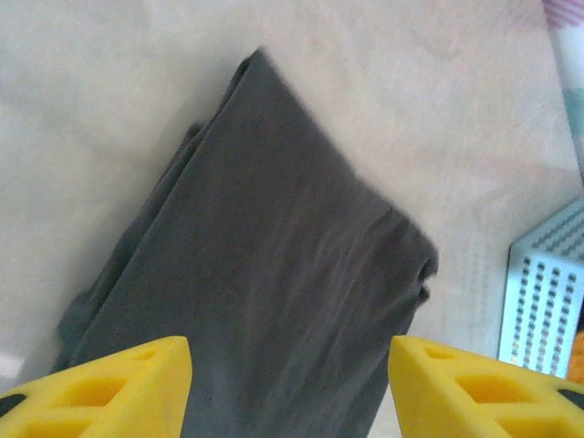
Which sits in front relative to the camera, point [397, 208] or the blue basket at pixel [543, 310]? point [397, 208]
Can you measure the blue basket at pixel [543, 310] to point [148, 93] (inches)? ~19.0 inches
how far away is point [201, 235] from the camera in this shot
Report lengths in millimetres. ~173 millimetres
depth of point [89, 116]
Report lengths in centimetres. ~16.6 centimetres
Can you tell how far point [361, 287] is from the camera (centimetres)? ~26.3 centimetres
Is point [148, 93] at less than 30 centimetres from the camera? yes
